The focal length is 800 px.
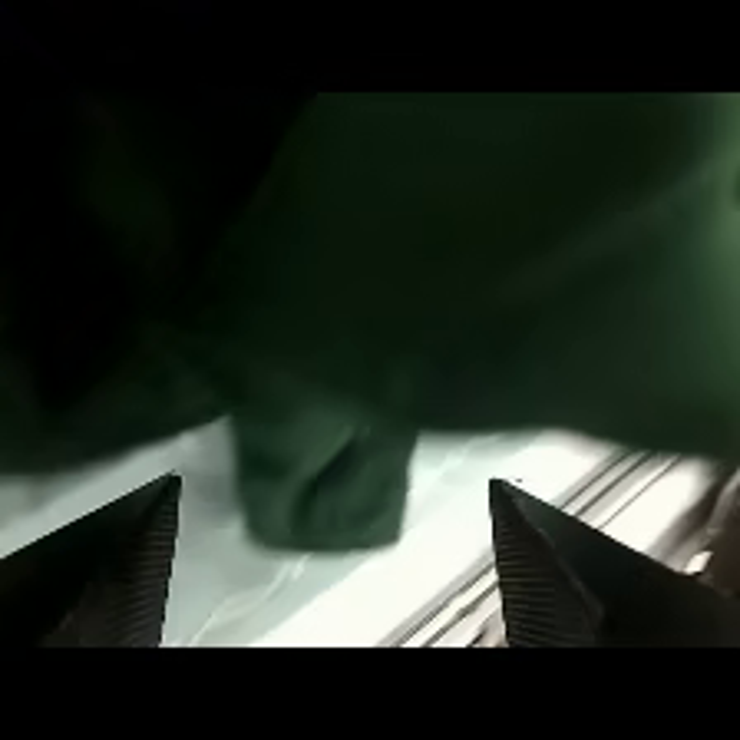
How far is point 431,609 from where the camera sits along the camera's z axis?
0.30 metres

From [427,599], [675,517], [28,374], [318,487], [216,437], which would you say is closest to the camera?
[28,374]

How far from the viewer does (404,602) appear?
0.938ft

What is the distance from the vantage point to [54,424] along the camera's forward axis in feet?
0.50

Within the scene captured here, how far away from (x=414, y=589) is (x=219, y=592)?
10.0 cm

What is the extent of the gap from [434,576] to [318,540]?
3.15 inches

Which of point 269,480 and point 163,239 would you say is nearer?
point 163,239

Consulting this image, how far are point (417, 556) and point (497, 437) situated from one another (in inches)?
1.98

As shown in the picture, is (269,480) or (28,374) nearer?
(28,374)

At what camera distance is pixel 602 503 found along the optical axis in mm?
372

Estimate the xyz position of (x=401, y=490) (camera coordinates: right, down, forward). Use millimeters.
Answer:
(18, 34, 250)

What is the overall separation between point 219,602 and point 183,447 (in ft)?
0.18

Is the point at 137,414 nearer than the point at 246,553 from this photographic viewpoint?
Yes

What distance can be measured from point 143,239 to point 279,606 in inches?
4.93

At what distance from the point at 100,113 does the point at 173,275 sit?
0.03m

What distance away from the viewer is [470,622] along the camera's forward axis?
307mm

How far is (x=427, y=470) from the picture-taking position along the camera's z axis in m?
0.26

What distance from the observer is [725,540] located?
522mm

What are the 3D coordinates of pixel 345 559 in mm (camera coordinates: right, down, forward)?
(0, 55, 246)

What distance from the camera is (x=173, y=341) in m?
0.16

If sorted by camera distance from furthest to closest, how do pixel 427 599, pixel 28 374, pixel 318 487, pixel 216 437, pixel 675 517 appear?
1. pixel 675 517
2. pixel 427 599
3. pixel 318 487
4. pixel 216 437
5. pixel 28 374

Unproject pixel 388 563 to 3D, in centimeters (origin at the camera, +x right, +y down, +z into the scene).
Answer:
(1.4, 6.0, 26.5)

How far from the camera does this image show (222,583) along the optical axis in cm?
20.7
